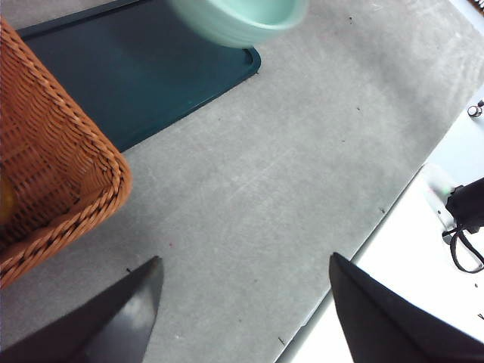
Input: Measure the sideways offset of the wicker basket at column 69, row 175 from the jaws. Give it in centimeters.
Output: left by 15.7 centimeters
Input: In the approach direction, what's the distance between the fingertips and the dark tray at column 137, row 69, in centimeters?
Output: 30.2 centimeters
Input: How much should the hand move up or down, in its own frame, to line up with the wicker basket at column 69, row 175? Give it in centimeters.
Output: down by 3.0 centimeters
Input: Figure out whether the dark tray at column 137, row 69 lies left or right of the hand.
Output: left
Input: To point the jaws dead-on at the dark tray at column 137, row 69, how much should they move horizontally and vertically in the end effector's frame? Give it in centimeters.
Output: left by 12.5 centimeters; up by 5.3 centimeters
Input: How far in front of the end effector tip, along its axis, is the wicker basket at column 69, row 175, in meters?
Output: 0.181 meters
